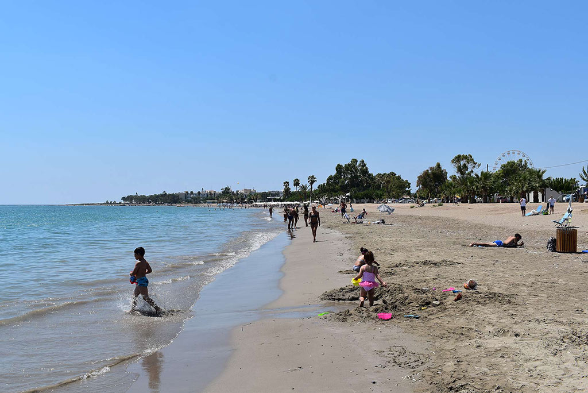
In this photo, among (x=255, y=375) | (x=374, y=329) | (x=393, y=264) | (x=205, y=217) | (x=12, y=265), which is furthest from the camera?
(x=205, y=217)

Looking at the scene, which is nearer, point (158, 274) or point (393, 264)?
point (393, 264)

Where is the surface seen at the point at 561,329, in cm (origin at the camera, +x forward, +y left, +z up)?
(552, -327, -162)

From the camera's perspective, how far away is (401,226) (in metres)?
27.8

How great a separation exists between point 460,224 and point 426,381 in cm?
2725

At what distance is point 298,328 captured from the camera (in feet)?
23.2

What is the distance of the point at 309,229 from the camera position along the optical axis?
1293 inches

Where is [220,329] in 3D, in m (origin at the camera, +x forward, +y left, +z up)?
(7.57, 1.24, -2.23)

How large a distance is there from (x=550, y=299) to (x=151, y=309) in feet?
23.6

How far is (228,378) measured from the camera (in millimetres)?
5219

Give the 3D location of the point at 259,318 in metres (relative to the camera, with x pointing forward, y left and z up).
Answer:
(8.17, 0.62, -2.20)

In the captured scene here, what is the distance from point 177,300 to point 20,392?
5.20 metres

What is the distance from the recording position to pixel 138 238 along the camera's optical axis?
30.5 m

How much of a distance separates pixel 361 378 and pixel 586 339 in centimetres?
264

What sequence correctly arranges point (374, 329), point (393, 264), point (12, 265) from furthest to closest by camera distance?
point (12, 265) → point (393, 264) → point (374, 329)

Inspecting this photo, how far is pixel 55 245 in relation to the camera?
26.3 m

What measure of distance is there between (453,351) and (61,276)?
506 inches

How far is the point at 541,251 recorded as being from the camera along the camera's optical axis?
13734 millimetres

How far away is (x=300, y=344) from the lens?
620 centimetres

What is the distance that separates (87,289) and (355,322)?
815 cm

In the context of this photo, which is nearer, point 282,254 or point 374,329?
point 374,329

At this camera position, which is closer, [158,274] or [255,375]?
[255,375]

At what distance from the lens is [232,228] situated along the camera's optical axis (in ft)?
134
